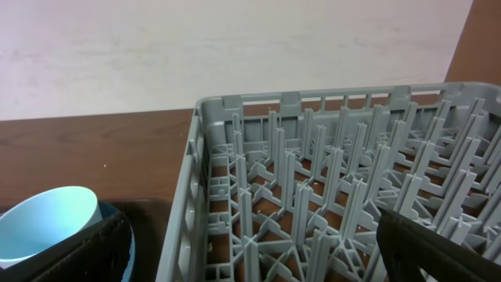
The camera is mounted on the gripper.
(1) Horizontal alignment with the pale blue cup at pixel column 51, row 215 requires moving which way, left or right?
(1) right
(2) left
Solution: 2
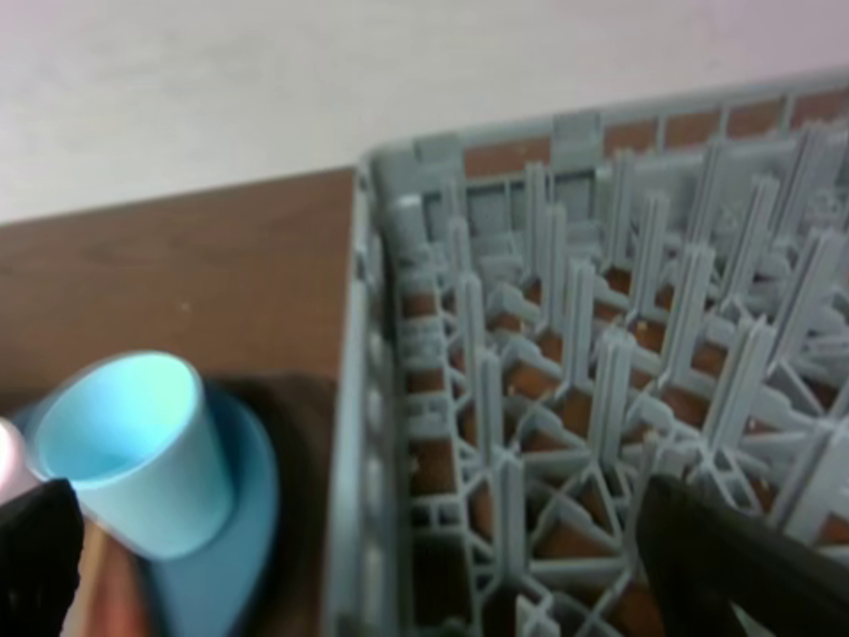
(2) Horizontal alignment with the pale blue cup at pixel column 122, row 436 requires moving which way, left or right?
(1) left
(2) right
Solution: 1
